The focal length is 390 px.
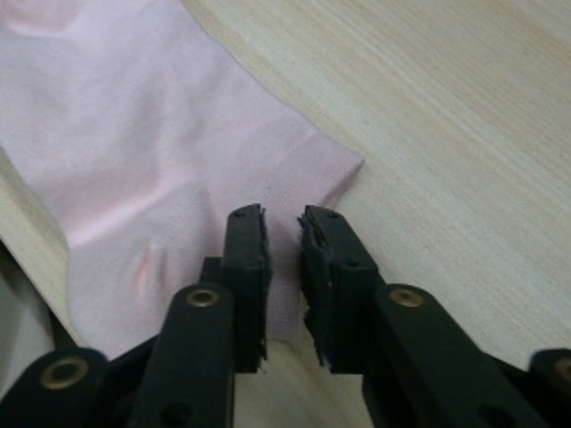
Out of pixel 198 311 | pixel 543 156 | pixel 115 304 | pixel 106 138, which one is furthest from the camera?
pixel 543 156

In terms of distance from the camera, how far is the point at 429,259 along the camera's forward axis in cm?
12.3

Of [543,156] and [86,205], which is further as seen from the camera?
[543,156]

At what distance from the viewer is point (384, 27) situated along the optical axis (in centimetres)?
14.5

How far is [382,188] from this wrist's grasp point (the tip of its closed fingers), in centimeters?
3.9

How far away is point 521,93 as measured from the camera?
14.0 cm

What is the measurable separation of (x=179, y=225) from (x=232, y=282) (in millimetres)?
26

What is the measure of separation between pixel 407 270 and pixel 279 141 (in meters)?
0.056

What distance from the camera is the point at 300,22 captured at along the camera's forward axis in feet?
0.473

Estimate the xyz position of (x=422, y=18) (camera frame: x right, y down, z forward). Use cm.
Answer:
(5.0, -7.2, 14.7)

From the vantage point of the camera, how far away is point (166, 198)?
97 mm

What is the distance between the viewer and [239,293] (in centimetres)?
7.3

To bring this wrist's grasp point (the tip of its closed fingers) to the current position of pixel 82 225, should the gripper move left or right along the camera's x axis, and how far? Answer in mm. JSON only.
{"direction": "left", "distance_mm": 51}

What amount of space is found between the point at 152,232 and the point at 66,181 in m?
0.025

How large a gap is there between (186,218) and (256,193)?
0.063 ft

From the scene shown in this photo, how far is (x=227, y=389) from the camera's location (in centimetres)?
4.9

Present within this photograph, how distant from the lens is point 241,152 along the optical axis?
4.70 inches

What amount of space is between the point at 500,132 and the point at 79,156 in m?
0.131

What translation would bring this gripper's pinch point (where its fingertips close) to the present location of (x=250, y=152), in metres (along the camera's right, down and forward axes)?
(-0.009, -0.025, 0.007)

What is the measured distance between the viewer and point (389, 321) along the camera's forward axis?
64 millimetres

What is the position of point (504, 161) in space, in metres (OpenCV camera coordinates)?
(0.071, -0.017, 0.133)

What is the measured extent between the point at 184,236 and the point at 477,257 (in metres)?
0.089

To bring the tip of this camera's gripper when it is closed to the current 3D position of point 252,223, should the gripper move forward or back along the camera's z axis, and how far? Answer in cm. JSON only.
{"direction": "back", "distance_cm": 2.5}

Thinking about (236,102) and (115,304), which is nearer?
(115,304)

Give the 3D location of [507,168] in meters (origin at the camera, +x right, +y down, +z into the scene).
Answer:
(0.071, -0.015, 0.132)

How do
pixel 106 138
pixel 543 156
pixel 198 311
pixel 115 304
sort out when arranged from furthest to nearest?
1. pixel 543 156
2. pixel 106 138
3. pixel 115 304
4. pixel 198 311

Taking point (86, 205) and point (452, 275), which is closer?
point (86, 205)
